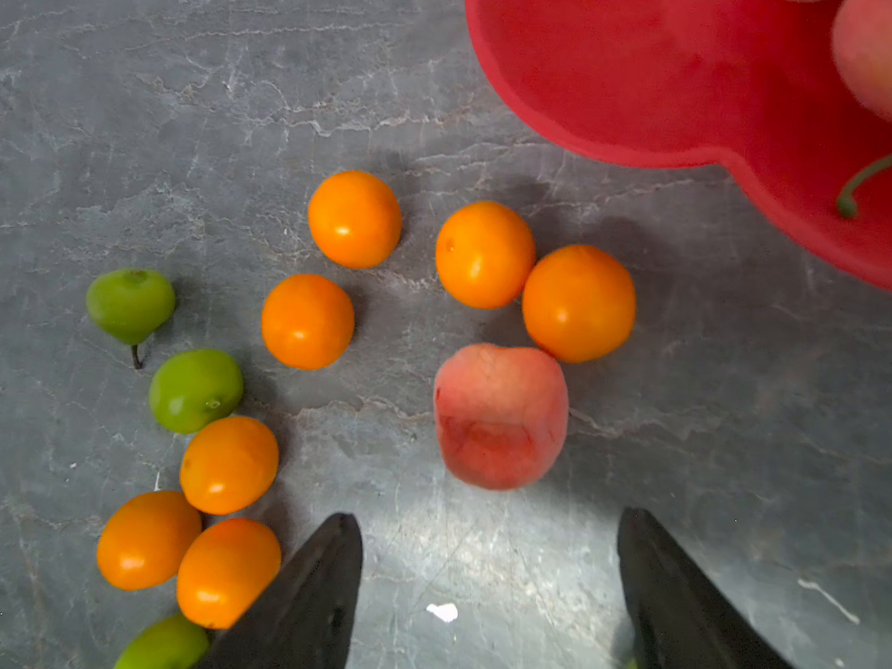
Question: How far does the hand have to reach forward to get level with the tangerine seen at (x=577, y=305)?
[1] 3.9cm
[2] 2.1cm
Answer: [1]

Question: Is the gripper lined up with the tangerine seen at (x=577, y=305) to within 2cm?
[1] No
[2] Yes
Answer: [1]

Question: Looking at this frame, how far are the fingertips from the pears seen at (x=194, y=390)?
[1] 6.9cm
[2] 13.0cm
[3] 24.7cm
Answer: [2]

Question: tell me up or down in the wrist image to point at the red bowl seen at (x=646, y=53)
[1] up
[2] down
Answer: [1]

Question: Does the red bowl seen at (x=646, y=53) lie on the left-hand or right-hand side of the gripper?
[1] right
[2] left
Answer: [1]

Question: Quick one: in the hand's frame, is the loose peach seen at (x=501, y=418) up or down from the tool line, and how far, in cm?
Answer: Up 1.2cm.

